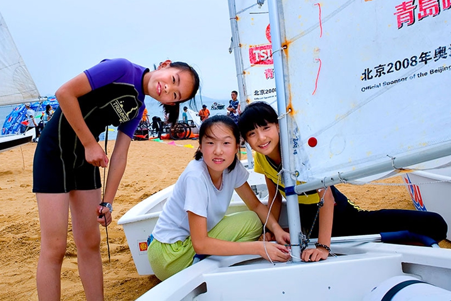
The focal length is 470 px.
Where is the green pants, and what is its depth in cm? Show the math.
Position in the image: (185, 249)
Edge pixels: (151, 265), (259, 218)
Span in pixels = sqrt((259 - 151)^2 + (265 - 218)^2) = 118 px
Physical span ≈ 53.5 cm
Distance = focal length * physical span / span in pixels = 470 * 53.5 / 118 = 213.1 cm
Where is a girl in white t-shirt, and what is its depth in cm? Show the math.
Position in the image: (210, 207)
Edge pixels: (190, 265), (235, 124)
Span in pixels = sqrt((235 - 190)^2 + (265 - 124)^2) = 148 px
Physical span ≈ 66.0 cm
Distance = focal length * physical span / span in pixels = 470 * 66.0 / 148 = 209.6 cm
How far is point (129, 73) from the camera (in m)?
1.888
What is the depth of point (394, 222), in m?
2.183
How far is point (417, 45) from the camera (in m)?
1.497
